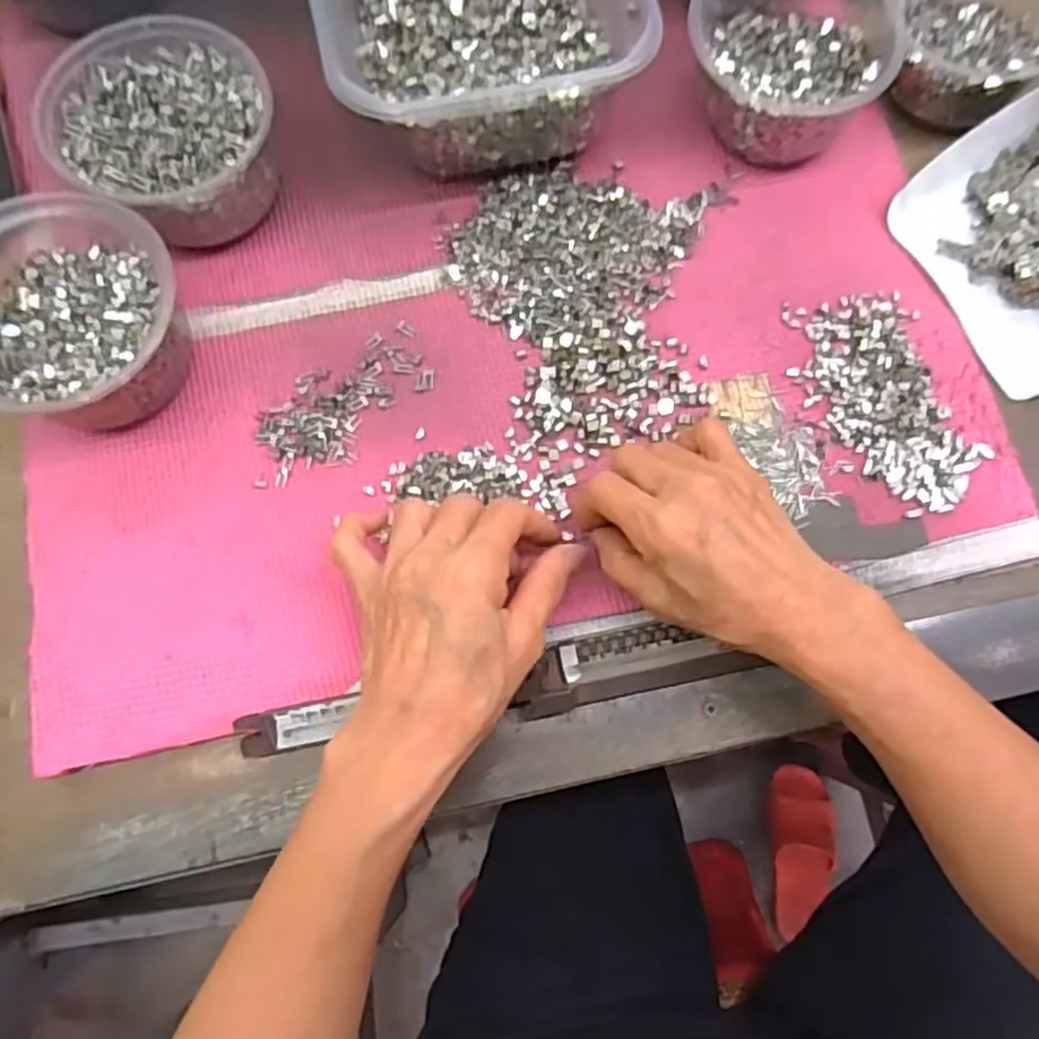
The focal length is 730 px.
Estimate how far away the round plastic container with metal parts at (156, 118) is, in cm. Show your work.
Endpoints: (33, 126), (272, 126)
True span ≈ 13.2 cm
Span in the image = 272 − 33 = 239 px
Distance = focal length × true span / span in the image = 730 × 13.2 / 239 = 40.3 cm
